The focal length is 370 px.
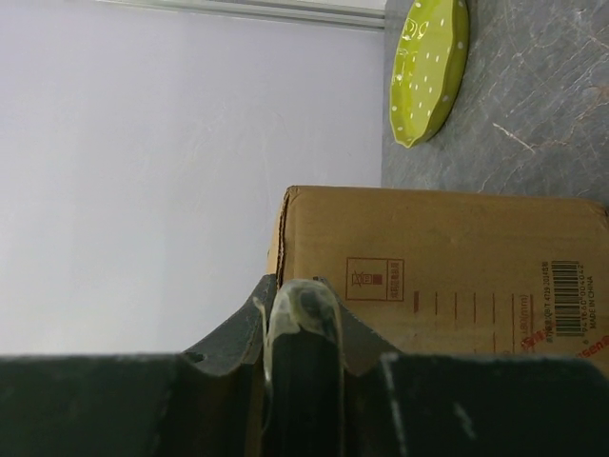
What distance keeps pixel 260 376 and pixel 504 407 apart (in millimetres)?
44

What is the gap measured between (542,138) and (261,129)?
0.560m

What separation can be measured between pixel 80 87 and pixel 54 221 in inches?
10.54

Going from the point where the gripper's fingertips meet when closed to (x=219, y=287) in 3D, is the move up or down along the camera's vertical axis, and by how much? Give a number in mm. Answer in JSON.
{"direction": "down", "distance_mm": 90}

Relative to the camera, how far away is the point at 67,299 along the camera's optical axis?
685 mm

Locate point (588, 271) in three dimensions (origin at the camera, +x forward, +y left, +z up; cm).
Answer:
(18.6, -14.5, -2.1)

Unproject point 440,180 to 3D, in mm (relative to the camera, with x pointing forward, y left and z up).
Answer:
(439, -163, 58)

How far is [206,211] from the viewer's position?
2.374 feet

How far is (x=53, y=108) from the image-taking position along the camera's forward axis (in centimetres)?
71.5

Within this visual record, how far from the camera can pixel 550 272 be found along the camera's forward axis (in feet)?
0.607

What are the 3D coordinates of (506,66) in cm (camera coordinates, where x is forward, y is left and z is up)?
(31.9, -17.7, 14.1)

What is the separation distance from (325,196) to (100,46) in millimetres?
762

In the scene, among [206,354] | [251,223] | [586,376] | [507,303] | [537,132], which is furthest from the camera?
[251,223]

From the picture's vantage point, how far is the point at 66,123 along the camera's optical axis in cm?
71.4

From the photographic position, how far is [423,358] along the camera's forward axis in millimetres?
34

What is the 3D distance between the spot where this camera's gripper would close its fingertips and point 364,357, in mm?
79

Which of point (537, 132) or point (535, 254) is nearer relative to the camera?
point (535, 254)

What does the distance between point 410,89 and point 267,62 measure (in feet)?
1.173

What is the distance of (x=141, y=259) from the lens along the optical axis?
0.704 metres

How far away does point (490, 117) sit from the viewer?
33.9 cm

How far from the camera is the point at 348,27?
0.780 metres

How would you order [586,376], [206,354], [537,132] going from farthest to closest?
[537,132]
[206,354]
[586,376]

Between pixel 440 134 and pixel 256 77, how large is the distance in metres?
0.452

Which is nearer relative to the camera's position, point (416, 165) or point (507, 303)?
point (507, 303)

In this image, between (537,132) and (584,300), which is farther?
(537,132)

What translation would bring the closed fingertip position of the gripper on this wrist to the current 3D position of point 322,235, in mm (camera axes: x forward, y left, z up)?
(44, -12, 18)

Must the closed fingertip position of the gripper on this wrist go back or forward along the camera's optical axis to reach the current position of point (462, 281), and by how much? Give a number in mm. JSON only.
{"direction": "forward", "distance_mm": 35}
